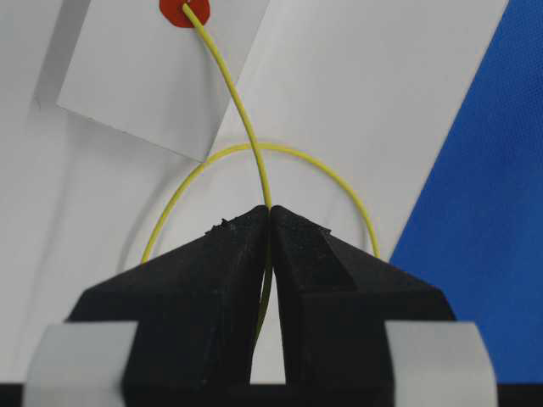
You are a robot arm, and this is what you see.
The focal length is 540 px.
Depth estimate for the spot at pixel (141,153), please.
20.4 cm
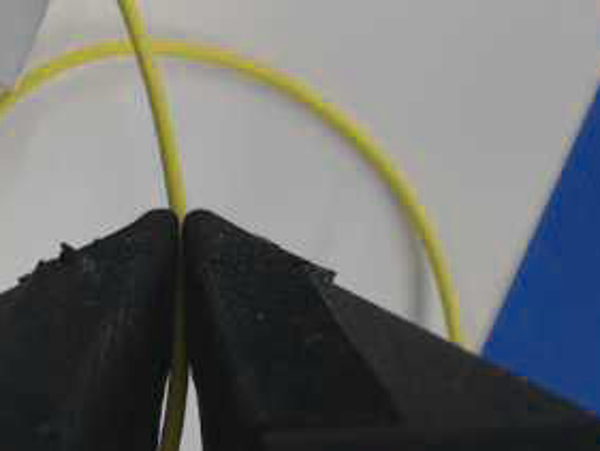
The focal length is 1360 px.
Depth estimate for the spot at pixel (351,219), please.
22.1 cm
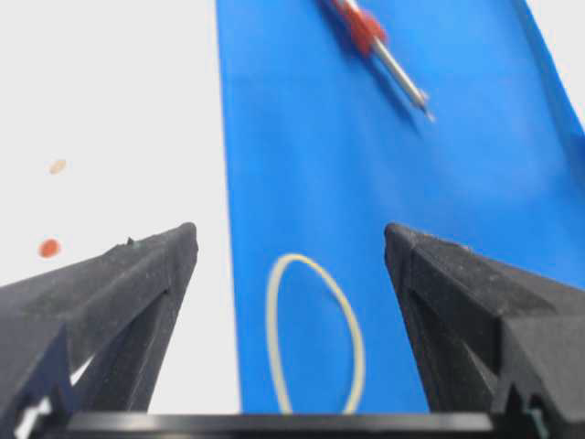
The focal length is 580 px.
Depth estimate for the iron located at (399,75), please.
46.8 cm
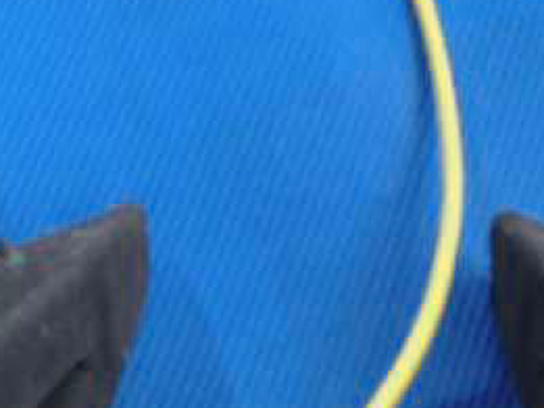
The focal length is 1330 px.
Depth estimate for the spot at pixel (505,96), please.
17.1 cm
